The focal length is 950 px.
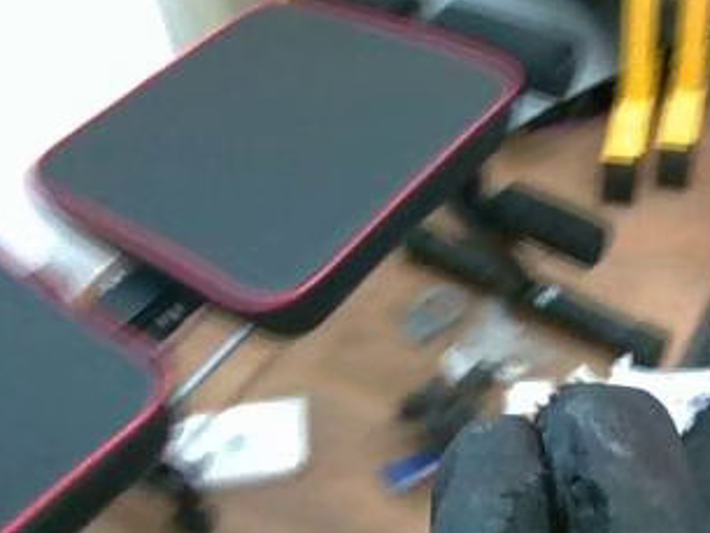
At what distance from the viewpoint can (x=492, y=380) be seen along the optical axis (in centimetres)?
100.0

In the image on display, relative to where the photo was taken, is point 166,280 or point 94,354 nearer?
point 94,354

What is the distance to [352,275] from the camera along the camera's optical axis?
0.563m

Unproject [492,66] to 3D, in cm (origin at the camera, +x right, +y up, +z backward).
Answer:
(9.6, 14.1, -65.7)

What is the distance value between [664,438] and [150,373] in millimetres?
449

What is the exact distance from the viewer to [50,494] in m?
0.466

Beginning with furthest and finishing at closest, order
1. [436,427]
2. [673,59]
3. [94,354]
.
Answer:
[673,59] → [436,427] → [94,354]

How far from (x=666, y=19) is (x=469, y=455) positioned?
1.310m

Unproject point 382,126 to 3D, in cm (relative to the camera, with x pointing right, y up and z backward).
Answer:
(1.9, 9.2, -62.6)

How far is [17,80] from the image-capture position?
3.361 feet

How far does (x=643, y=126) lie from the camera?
1225 millimetres

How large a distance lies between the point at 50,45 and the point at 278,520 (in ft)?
1.801

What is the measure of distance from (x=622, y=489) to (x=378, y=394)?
0.960 meters

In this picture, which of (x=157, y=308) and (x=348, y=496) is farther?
(x=348, y=496)

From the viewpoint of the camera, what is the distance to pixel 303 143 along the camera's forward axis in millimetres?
629

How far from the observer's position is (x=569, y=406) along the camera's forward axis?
0.087m

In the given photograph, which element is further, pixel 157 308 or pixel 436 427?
pixel 436 427

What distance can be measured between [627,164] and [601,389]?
1.136m

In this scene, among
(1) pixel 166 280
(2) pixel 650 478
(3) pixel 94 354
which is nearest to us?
(2) pixel 650 478

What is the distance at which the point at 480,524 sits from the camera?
0.241 feet

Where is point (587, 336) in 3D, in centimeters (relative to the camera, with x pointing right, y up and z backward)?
(25.4, -7.6, -101.2)

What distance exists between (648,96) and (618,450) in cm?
126.1

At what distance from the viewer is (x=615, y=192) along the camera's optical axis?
1.184 meters
